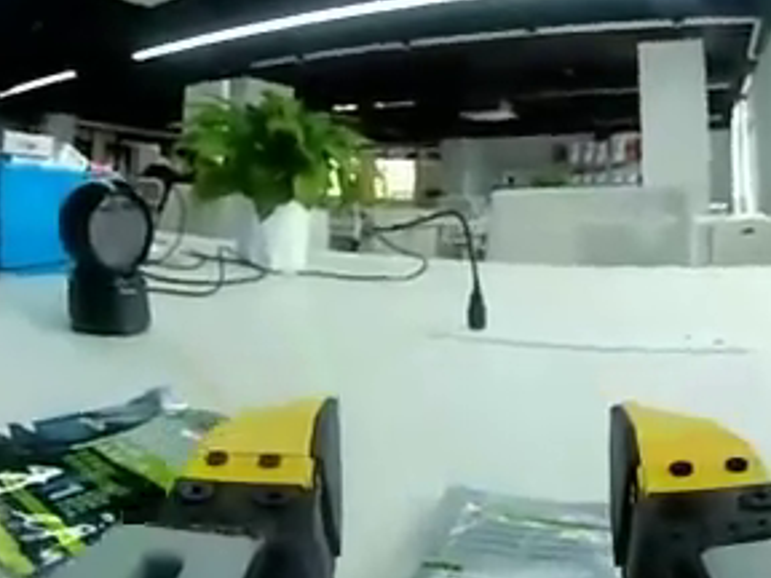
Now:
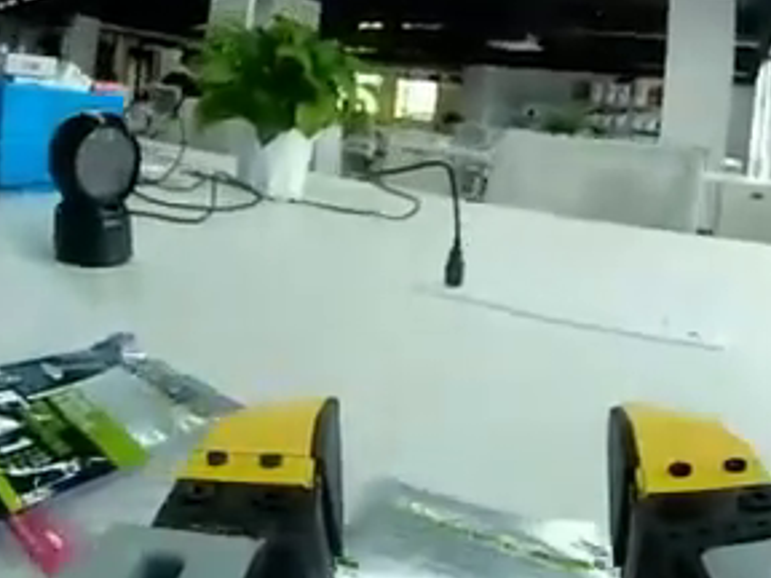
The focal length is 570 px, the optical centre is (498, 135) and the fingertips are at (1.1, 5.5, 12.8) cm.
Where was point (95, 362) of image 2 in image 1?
[135, 415]
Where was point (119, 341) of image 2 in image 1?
[158, 394]
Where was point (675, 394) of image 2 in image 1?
[681, 403]
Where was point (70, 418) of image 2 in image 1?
[122, 464]
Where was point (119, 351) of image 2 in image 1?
[159, 404]
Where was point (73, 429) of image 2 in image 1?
[126, 474]
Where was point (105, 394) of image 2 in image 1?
[153, 442]
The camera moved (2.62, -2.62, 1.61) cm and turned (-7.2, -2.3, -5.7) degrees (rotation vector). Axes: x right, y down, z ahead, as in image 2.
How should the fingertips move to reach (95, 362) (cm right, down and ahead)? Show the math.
In image 1: (135, 415)
Lens distortion: too large to triangulate
Estimated depth ≈ 22.6 cm
Right of the camera ≈ -21.3 cm
Down from the camera ≈ 12.0 cm
From the fingertips = (right, down, depth) − fingertips = (-21.3, 12.0, 22.6) − (1.1, 5.5, 12.8) = (-22.4, 6.5, 9.8) cm
Between the fingers? no
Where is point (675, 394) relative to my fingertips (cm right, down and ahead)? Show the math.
In image 1: (681, 403)
Lens distortion: too large to triangulate
Estimated depth ≈ 32.5 cm
Right of the camera ≈ 11.3 cm
Down from the camera ≈ 16.6 cm
From the fingertips = (right, down, depth) − fingertips = (11.3, 16.6, 32.5) − (1.1, 5.5, 12.8) = (10.2, 11.1, 19.7) cm
Between the fingers? no
